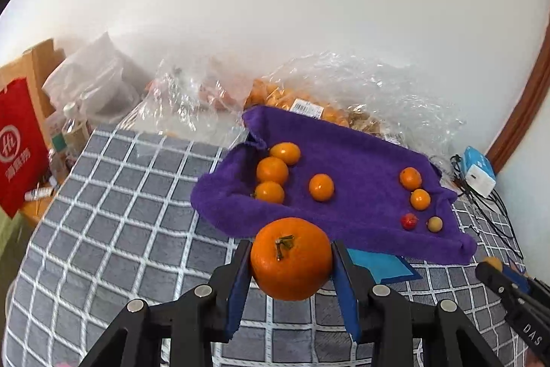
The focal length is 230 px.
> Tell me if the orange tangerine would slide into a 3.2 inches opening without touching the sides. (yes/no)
yes
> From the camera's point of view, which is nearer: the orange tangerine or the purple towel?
the orange tangerine
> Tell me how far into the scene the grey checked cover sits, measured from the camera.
7.8 inches
